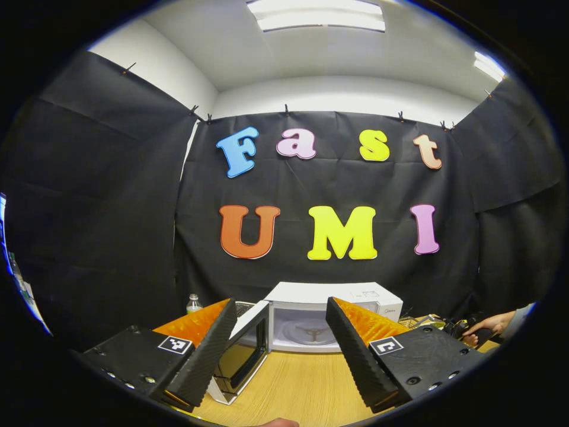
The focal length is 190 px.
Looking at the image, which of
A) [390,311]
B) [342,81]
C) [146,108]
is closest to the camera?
[390,311]

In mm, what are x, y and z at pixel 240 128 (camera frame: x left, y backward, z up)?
(277, -1057, 600)

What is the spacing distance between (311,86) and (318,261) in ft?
5.721

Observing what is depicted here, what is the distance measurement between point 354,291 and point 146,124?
1314mm

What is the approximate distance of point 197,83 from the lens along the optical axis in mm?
1539

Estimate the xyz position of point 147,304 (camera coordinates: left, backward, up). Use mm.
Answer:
(692, -658, -512)

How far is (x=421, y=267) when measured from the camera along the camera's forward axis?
702 millimetres

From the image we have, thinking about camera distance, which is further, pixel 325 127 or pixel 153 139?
pixel 325 127

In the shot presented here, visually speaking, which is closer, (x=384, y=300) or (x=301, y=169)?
(x=384, y=300)

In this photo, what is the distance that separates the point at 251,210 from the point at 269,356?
0.729m

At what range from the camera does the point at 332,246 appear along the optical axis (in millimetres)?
820

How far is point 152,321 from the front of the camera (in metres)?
0.645

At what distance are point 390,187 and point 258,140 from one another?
31.08 inches

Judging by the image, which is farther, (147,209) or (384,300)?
(147,209)

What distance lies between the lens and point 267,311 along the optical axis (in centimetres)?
44.9

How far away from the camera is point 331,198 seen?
890mm

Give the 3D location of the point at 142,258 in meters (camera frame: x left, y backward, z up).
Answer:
(0.689, -0.705, -0.241)

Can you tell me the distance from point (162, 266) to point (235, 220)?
1.605 ft

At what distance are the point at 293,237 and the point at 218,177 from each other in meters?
0.560

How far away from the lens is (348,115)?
1.009 metres

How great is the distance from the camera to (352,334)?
0.082m

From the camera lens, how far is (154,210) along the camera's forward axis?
804 millimetres

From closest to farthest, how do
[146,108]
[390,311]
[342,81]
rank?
1. [390,311]
2. [146,108]
3. [342,81]
